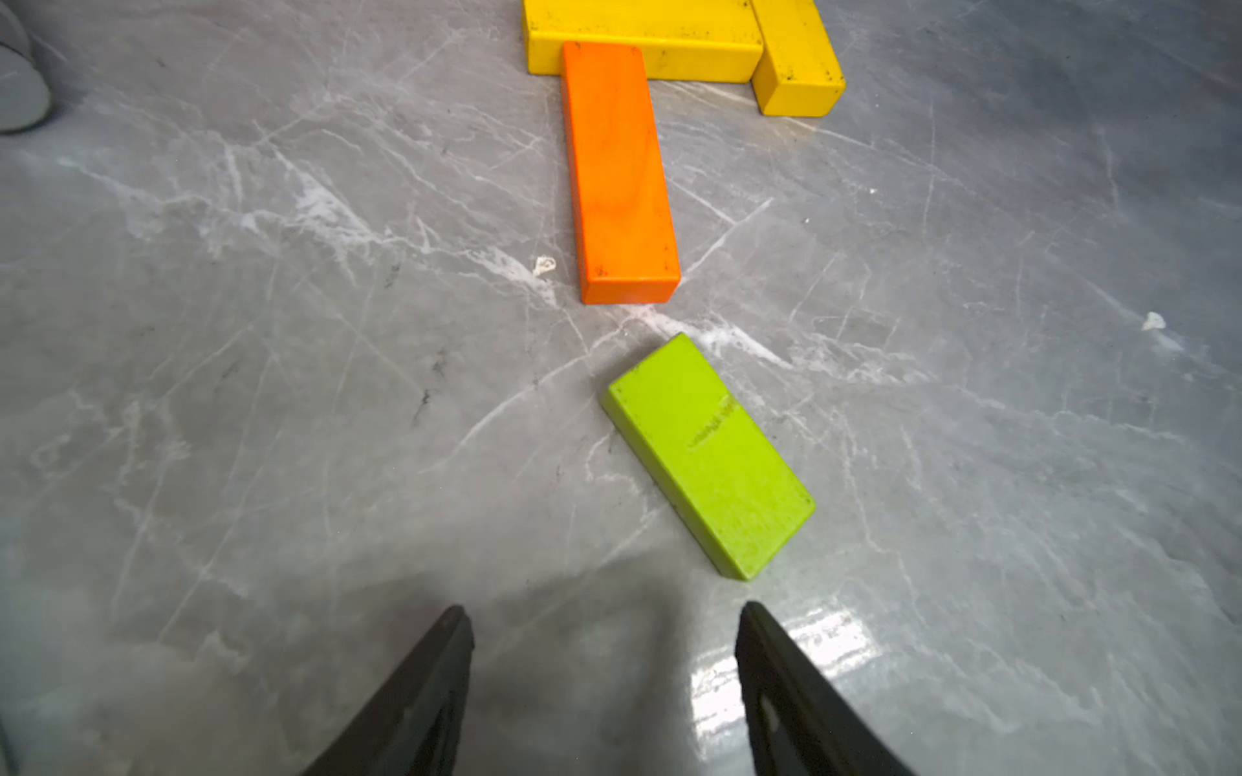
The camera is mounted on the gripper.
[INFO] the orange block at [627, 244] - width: 3 cm
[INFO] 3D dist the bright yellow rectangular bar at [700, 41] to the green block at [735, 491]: 15 cm
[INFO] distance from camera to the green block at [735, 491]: 11 cm
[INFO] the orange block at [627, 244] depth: 13 cm
